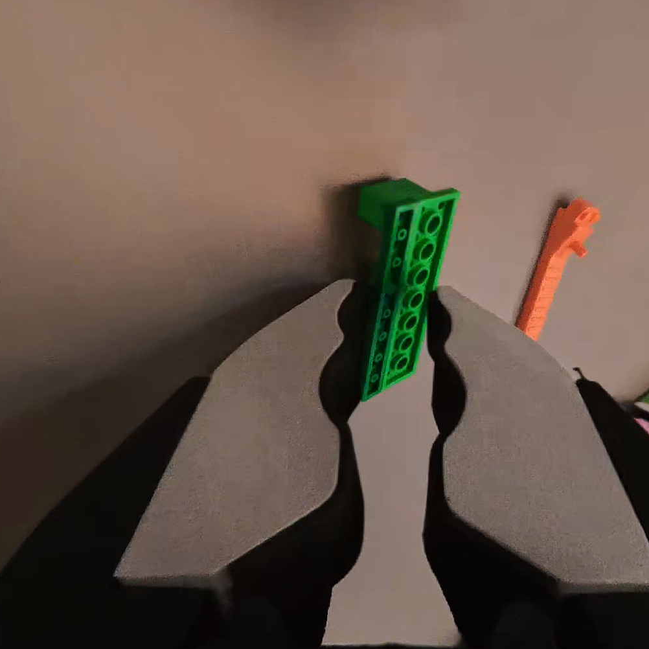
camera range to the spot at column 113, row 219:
10 centimetres
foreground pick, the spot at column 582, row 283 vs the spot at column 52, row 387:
the spot at column 52, row 387
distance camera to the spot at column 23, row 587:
7 centimetres
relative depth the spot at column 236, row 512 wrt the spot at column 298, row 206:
-5 centimetres
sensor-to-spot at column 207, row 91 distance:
10 centimetres
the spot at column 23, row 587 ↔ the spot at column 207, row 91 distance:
8 centimetres
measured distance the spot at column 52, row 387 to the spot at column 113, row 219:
3 centimetres
